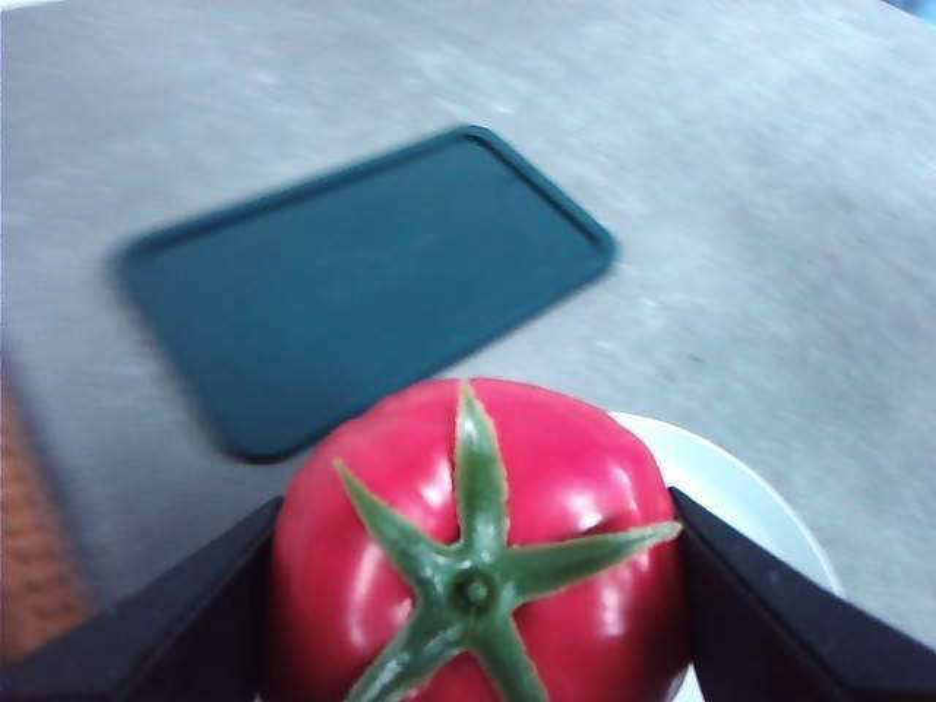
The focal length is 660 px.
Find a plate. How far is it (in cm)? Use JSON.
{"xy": [696, 467], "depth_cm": 33.0}
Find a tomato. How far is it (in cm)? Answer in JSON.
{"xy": [603, 629], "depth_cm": 9.0}
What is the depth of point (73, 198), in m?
0.39
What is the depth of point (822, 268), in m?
0.46
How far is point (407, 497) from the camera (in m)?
0.09
